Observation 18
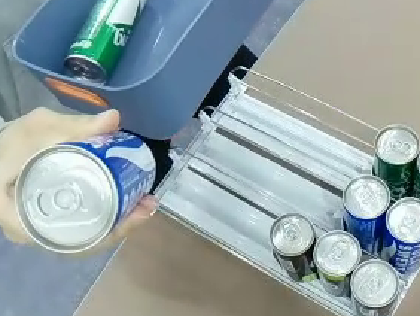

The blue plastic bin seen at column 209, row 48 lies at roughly 0.558 m from the camera.
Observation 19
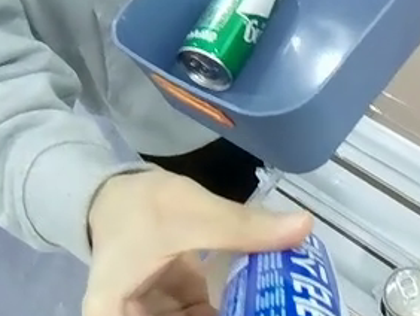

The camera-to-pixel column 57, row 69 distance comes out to 0.444 m.
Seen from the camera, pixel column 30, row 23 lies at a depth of 0.506 m.
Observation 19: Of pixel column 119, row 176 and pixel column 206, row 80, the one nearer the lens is pixel column 119, row 176.
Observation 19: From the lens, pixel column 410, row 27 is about 0.386 m away.
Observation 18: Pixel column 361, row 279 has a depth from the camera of 0.531 m.
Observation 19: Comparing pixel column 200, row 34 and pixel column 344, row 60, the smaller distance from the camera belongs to pixel column 344, row 60.
